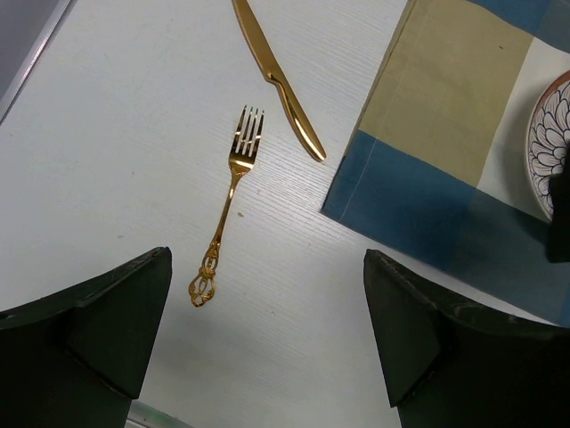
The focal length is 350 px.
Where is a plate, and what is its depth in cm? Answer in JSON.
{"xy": [549, 125], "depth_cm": 38.7}
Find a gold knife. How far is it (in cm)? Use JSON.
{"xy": [273, 75], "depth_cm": 36.7}
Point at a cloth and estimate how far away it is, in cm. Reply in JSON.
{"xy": [432, 183], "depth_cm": 37.5}
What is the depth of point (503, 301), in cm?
37.5
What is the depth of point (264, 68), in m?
0.367
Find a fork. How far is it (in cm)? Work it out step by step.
Position in the image: (244, 147)
Edge pixels: (197, 306), (256, 108)
Size in the image = √((256 − 197)² + (306 − 108)²) = 207 px
True size ≈ 21.1 cm
Distance from the camera = focal length × true size / size in the image = 350 × 21.1 / 207 = 35.7 cm
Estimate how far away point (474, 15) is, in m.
0.395
